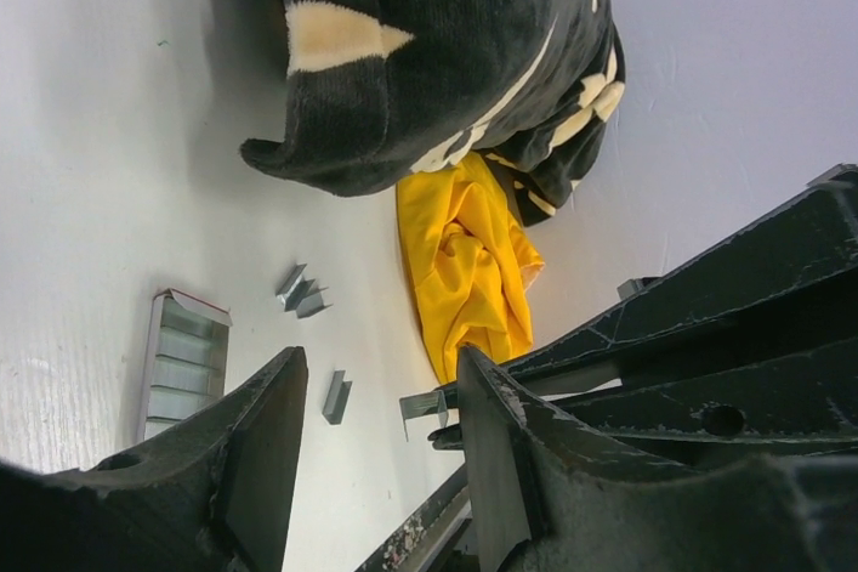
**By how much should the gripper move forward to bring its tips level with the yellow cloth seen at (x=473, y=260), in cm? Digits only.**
27.8

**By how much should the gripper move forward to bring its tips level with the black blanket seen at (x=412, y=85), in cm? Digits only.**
14.8

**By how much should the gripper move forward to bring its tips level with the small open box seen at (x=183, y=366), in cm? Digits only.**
4.0

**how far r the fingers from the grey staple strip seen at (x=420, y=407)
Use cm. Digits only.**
2.9

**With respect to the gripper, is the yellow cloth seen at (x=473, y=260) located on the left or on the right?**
right

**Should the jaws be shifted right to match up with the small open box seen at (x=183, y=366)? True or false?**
false

